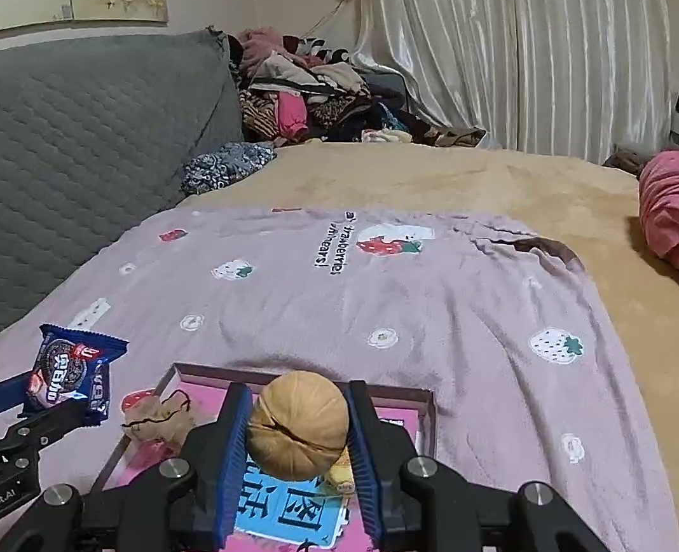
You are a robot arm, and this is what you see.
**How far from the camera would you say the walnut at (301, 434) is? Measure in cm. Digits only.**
9.4

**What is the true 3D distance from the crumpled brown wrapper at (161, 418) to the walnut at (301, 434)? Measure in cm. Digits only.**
32.3

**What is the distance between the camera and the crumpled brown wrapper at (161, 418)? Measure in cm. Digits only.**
34.8

